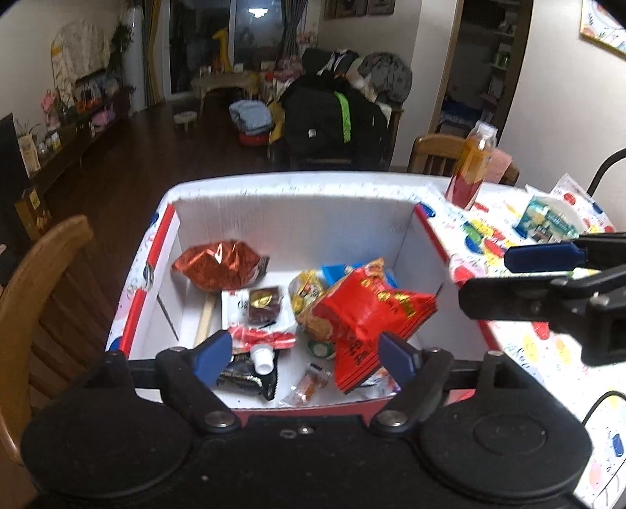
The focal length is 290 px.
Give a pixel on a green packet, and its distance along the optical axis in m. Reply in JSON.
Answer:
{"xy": [548, 223], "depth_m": 0.452}

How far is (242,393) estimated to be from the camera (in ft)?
0.82

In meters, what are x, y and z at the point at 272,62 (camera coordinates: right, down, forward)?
(-0.536, -3.101, 3.644)

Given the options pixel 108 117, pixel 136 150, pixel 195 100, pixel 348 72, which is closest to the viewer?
pixel 348 72

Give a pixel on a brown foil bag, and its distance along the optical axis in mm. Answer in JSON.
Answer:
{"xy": [220, 266], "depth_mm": 284}

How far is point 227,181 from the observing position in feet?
1.70

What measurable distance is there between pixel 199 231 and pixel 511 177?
1049 mm

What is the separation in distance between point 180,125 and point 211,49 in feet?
6.18

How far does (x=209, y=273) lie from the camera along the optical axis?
0.923 ft

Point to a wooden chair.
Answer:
(42, 297)

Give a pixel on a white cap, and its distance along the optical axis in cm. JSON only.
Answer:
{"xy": [262, 354], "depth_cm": 24.3}

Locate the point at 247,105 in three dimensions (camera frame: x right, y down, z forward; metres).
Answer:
(-0.521, -1.404, 2.230)

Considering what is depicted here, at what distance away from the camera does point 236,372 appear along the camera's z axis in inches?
9.45

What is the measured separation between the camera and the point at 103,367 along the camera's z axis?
75 mm

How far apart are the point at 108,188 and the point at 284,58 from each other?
327.2 cm

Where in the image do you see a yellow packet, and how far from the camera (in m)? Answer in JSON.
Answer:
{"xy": [308, 289], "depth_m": 0.304}

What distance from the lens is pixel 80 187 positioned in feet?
6.00

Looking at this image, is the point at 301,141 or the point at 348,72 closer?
the point at 301,141

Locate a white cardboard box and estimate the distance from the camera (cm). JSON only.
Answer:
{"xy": [297, 223], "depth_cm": 32.2}

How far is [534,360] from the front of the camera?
28.9 centimetres

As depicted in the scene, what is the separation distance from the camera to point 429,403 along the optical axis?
0.07 m

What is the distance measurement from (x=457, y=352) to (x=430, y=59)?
224.2 cm

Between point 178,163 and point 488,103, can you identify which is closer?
point 178,163
